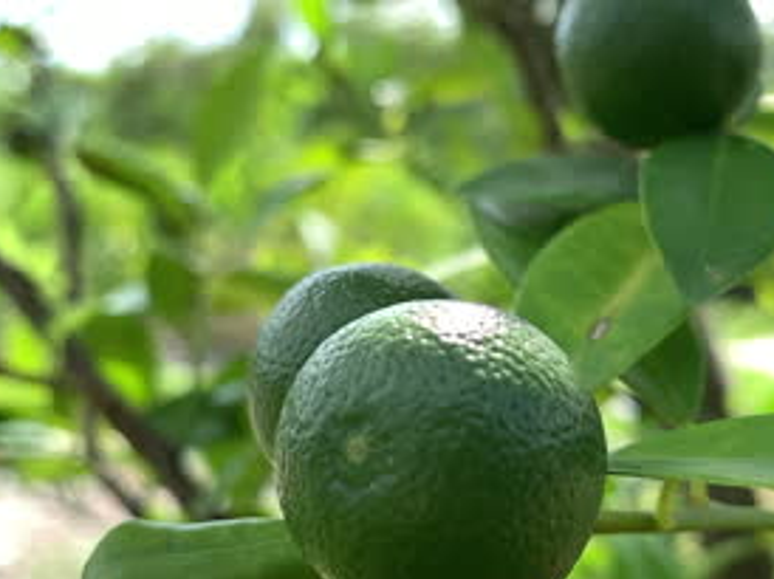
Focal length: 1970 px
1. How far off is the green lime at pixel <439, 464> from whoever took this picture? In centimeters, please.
The camera sees the green lime at pixel <439, 464> at a depth of 25.6 centimeters.
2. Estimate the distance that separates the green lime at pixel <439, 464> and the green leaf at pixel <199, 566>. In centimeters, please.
The direct distance between the green lime at pixel <439, 464> and the green leaf at pixel <199, 566> works out to 4.6 centimeters.
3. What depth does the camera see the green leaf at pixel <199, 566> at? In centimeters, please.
The green leaf at pixel <199, 566> sits 28.2 centimeters from the camera.
